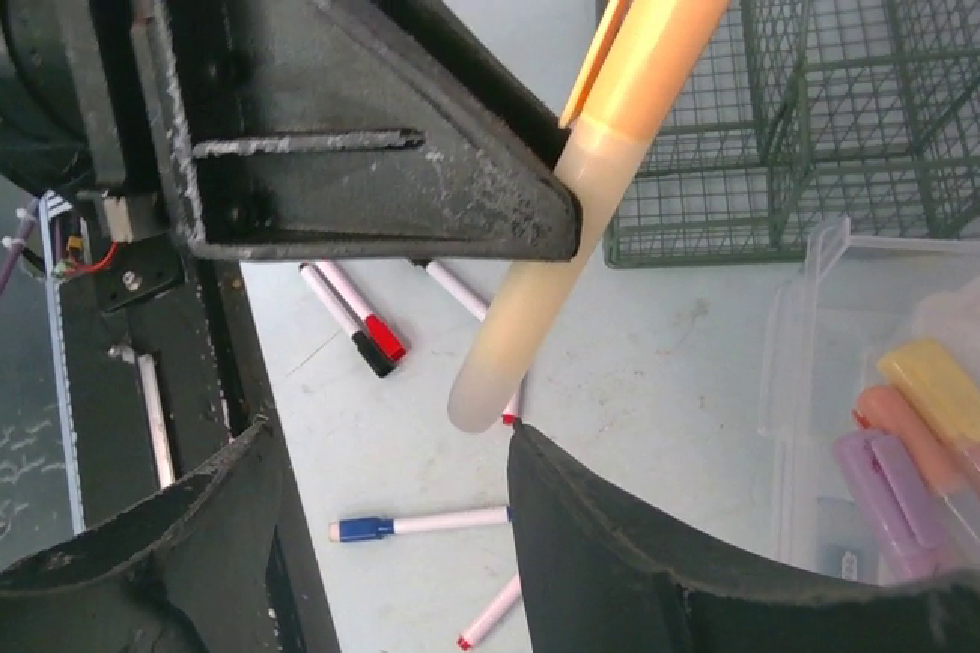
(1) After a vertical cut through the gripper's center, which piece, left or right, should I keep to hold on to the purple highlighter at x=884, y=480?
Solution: right
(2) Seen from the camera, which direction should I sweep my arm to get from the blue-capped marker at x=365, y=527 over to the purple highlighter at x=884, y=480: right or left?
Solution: right
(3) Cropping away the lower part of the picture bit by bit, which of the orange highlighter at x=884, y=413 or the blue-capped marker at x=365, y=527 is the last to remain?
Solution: the orange highlighter
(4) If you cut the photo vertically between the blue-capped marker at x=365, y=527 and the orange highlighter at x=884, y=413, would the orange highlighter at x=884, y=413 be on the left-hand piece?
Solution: no
